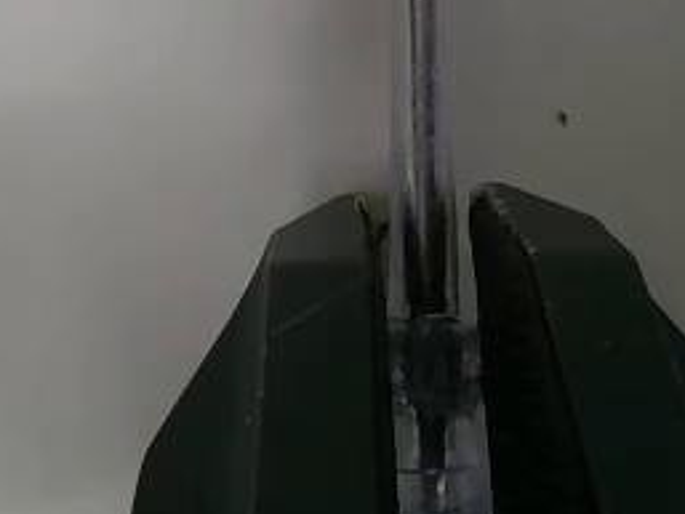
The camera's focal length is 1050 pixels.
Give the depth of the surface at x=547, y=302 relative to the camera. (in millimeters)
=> 74 millimeters
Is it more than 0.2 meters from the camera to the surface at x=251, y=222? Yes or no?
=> no
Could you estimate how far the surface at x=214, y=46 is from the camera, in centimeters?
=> 10.4 centimeters
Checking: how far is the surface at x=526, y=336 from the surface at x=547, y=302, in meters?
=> 0.004 meters
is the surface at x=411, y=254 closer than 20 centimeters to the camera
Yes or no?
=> yes
